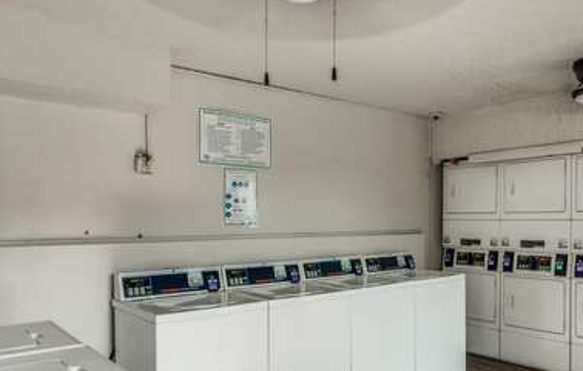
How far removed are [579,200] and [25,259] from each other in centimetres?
386

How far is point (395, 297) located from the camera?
134 inches

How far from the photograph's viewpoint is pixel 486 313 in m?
4.31

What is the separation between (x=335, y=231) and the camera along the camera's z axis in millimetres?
4119

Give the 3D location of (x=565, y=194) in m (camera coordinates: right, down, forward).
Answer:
(2.26, 0.07, 3.84)

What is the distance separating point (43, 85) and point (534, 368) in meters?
4.09

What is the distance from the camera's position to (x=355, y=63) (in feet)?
11.0

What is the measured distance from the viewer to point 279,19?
8.64ft

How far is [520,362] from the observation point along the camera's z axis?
4029 mm

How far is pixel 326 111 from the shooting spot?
4188mm

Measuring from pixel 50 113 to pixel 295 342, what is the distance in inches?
74.7

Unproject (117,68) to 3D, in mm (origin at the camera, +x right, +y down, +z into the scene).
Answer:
(-924, -626, 2893)

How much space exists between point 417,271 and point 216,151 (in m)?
2.08

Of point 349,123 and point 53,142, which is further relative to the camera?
point 349,123

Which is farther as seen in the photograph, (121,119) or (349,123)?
(349,123)

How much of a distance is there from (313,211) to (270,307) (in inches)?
52.1

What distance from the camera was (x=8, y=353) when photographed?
184 cm

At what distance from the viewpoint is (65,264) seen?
294 cm

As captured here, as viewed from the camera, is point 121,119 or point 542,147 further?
point 542,147

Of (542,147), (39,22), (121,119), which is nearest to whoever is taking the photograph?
(39,22)

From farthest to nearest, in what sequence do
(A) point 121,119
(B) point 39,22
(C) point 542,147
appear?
1. (C) point 542,147
2. (A) point 121,119
3. (B) point 39,22

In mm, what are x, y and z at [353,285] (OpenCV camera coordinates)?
(444, 705, 3396)

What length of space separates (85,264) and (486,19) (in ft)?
8.52
